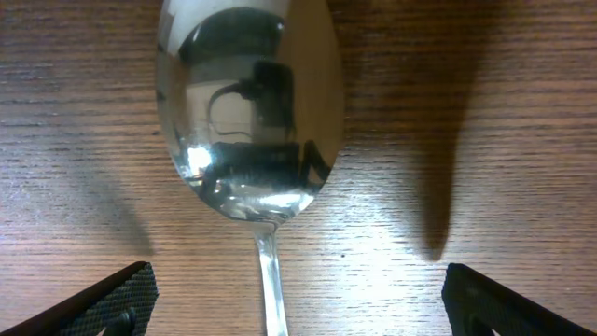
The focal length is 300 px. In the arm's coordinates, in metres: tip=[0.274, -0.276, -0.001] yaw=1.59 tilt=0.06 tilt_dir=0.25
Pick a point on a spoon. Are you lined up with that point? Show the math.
Spoon: at (249, 76)
Spot straight below the gripper: (295, 256)
Gap right in the image ≈ -0.010 m
Gap up in the image ≈ 0.062 m
Image right, in the arm's axes = (cos(yaw), sin(yaw)) = (cos(1.59), sin(1.59)) = (-0.019, 1.000)
Image up, in the arm's axes = (-sin(yaw), cos(yaw)) = (-1.000, -0.019)
Move = gap right * image right + gap up * image up = -0.010 * (-0.019, 1.000) + 0.062 * (-1.000, -0.019) = (-0.062, -0.011) m
New position = tip + move = (0.274, -0.276) + (-0.062, -0.011) = (0.212, -0.287) m
Length of the move = sqrt((-0.062)^2 + (-0.011)^2) = 0.063 m
Lined up (within 0.02 m)? 0.063 >= 0.02, so no
